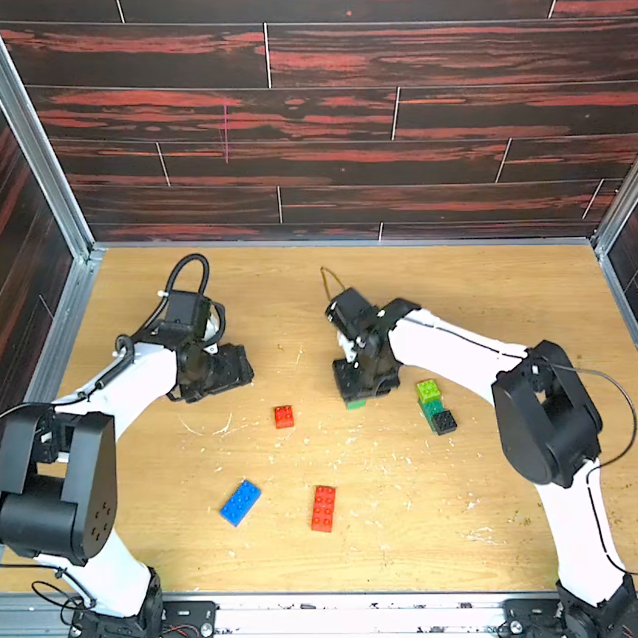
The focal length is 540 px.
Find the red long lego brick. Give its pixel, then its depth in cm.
(322, 519), 83.4 cm
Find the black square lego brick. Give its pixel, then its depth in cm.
(443, 422), 91.6 cm
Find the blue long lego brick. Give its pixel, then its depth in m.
(245, 497), 0.852 m
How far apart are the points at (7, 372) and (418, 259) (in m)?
0.855
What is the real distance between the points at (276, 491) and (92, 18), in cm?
80.9
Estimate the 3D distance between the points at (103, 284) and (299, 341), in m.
0.455
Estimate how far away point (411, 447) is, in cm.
92.3
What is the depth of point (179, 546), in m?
0.840
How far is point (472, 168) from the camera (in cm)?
108.1
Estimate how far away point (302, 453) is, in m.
0.920
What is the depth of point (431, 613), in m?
0.784
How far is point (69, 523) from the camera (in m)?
0.461
